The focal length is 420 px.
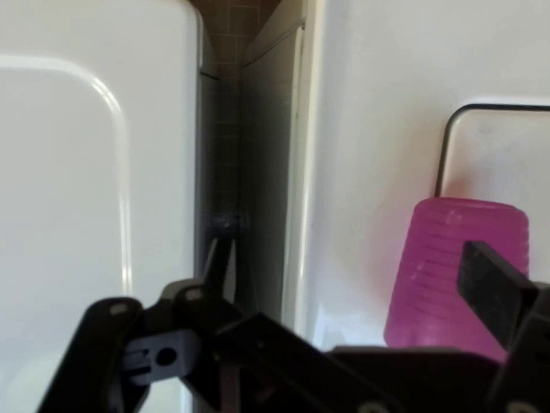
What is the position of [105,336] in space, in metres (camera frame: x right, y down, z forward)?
(-0.039, 0.030, 0.096)

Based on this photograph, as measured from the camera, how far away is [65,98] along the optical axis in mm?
217

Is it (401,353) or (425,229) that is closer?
(401,353)

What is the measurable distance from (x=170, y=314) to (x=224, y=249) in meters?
0.036

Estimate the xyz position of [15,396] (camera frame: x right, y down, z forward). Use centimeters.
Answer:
(-16.2, 11.8, 25.9)

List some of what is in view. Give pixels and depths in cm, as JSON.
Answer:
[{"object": "purple cup", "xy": [444, 275], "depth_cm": 22.1}]

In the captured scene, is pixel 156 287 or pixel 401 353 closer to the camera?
pixel 401 353

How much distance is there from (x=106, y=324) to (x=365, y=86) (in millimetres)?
190

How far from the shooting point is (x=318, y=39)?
0.741ft

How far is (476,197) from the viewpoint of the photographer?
0.264 meters

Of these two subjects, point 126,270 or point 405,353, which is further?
point 126,270

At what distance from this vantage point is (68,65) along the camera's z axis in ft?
0.699

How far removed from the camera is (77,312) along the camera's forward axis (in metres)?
0.249

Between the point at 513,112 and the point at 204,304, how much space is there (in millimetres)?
231

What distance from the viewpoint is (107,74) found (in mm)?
216

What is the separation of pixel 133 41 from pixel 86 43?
2.4 centimetres

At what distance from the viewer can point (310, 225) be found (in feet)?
0.824

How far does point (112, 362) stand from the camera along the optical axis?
8.7 centimetres
